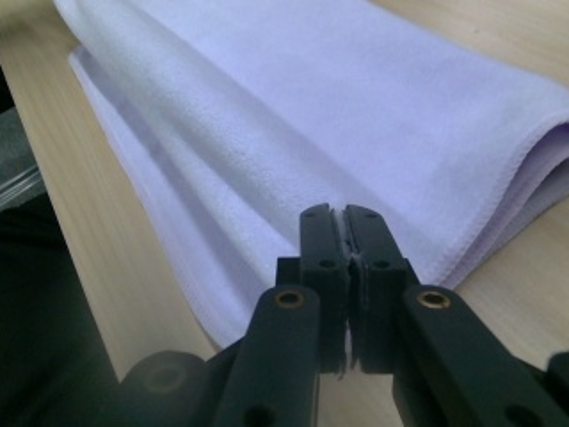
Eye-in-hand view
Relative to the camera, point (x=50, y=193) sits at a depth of twenty-five centimetres.
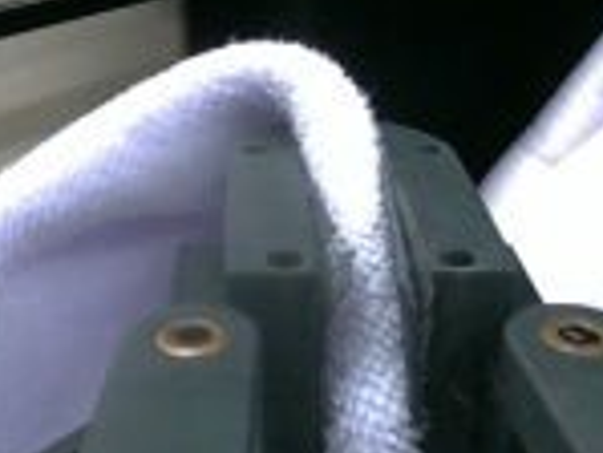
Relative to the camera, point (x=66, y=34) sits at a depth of one hundred seventy centimetres.
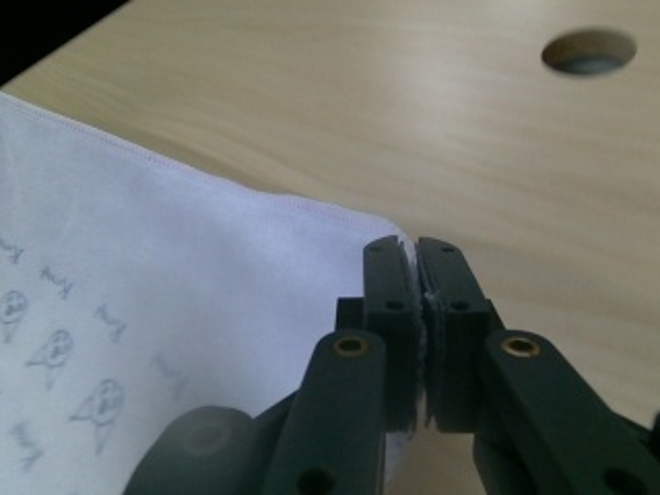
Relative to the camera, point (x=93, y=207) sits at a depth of twenty-two centimetres.
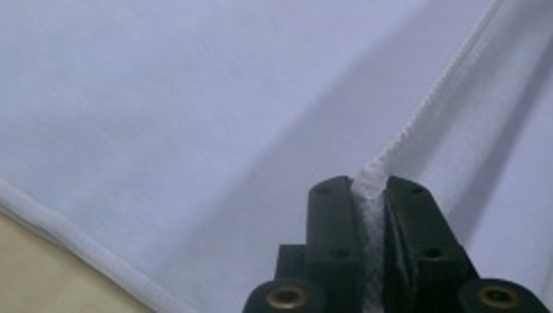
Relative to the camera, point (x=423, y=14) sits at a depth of twenty-six centimetres.
